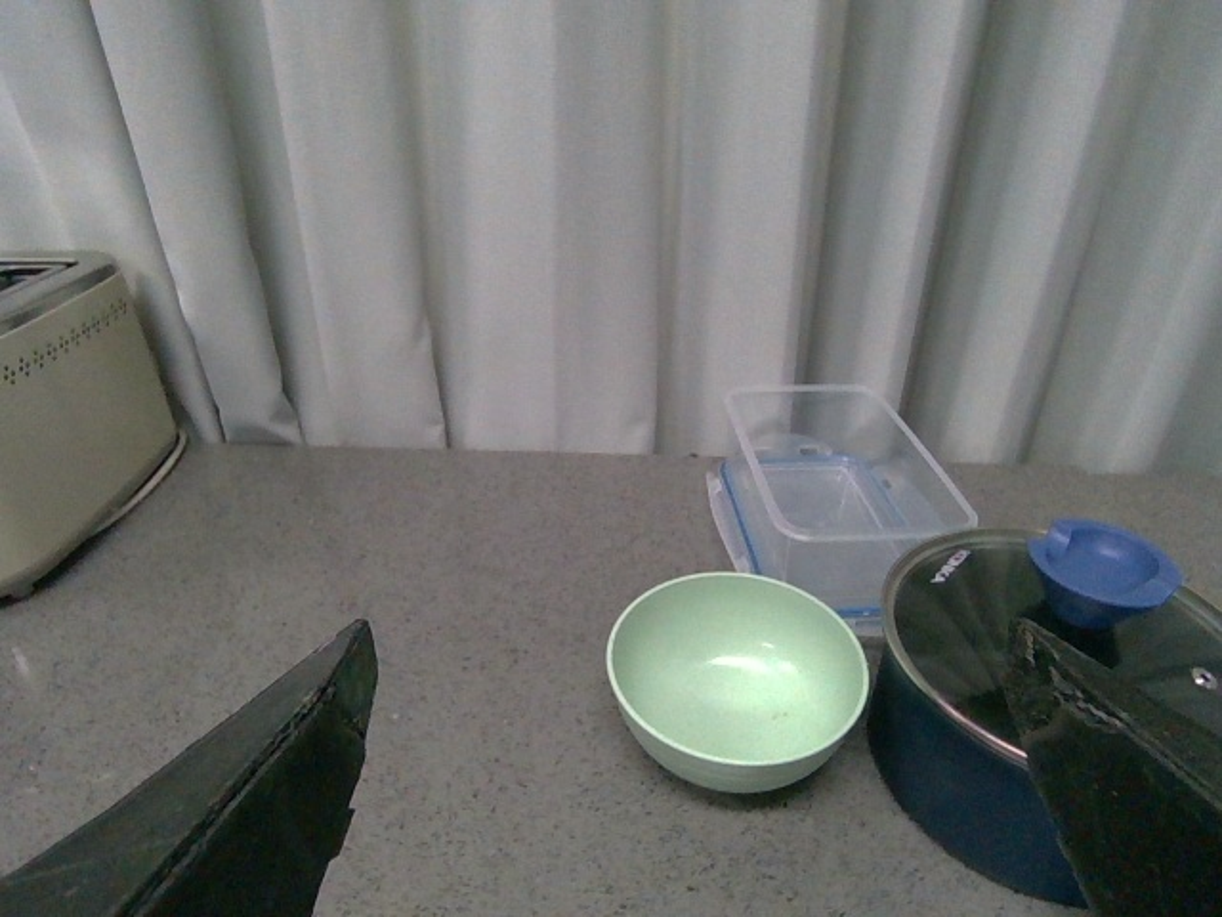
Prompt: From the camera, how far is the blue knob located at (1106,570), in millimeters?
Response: The camera is 333 millimeters from the blue knob located at (1106,570).

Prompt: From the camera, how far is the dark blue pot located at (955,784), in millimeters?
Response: The camera is 336 millimeters from the dark blue pot located at (955,784).

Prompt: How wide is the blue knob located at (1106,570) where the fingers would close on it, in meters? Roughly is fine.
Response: 0.05 meters wide.

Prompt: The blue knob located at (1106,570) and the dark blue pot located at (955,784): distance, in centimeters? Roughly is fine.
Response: ~12 centimeters

